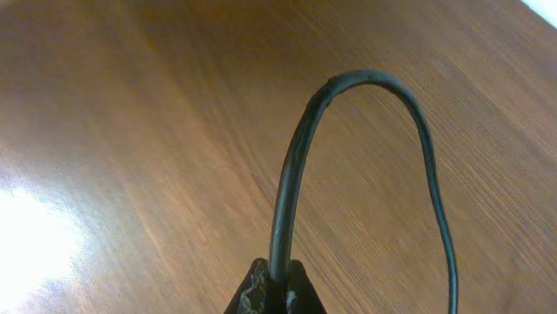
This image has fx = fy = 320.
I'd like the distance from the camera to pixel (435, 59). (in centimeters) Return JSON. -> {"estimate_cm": 37.6}
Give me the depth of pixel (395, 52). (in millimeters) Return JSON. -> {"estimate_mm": 380}
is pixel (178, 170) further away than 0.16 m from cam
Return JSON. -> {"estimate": true}
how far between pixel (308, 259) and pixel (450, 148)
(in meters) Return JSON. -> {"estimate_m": 0.190}
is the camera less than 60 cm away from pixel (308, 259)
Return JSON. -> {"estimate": true}
